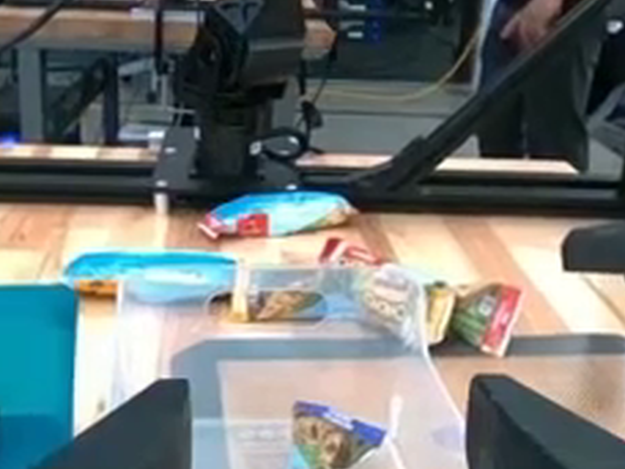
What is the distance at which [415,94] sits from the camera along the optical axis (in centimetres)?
344.8

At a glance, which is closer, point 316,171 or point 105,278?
point 105,278

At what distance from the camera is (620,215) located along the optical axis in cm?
80.2

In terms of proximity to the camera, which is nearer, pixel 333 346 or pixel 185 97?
pixel 333 346

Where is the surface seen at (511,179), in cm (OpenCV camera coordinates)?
(18.1, -5.0, 83.0)

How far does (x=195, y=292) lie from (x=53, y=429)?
16.5 cm

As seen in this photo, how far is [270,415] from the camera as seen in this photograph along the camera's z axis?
1.498ft

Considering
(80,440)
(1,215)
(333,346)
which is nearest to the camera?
(80,440)

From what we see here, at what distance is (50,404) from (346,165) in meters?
0.446

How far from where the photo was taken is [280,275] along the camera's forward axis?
56.5 cm

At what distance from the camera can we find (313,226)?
708mm

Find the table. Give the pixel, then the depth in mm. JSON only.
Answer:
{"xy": [319, 374], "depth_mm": 499}

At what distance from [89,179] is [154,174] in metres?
0.060

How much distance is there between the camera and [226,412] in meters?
0.456

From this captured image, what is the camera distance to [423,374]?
0.494 m

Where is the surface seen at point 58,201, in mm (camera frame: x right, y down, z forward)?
(-218, -28, 750)

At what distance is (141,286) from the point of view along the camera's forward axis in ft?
1.845

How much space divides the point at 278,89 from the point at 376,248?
0.556ft
